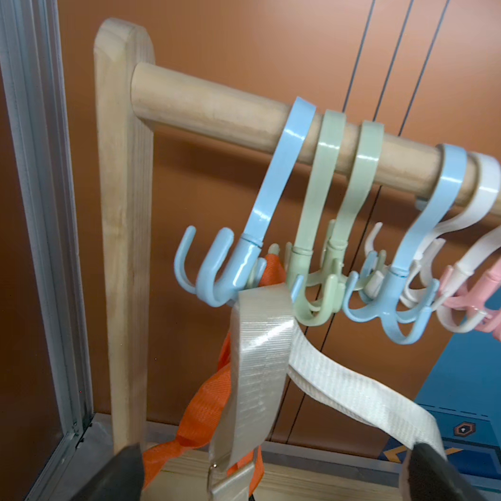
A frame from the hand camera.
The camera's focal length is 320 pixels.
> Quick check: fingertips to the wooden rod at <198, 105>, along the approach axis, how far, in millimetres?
Around 141 millimetres
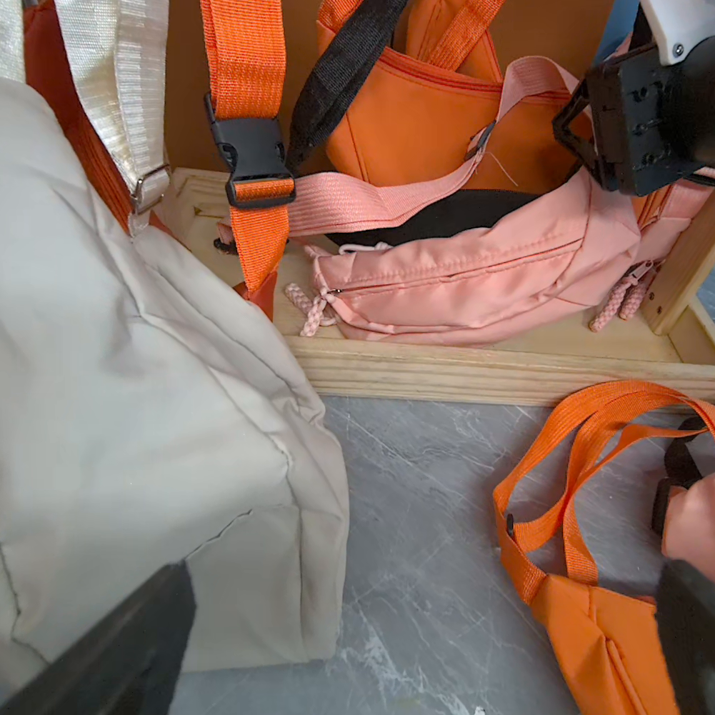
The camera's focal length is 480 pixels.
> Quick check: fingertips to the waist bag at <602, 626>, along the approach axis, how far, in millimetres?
Around 108 millimetres
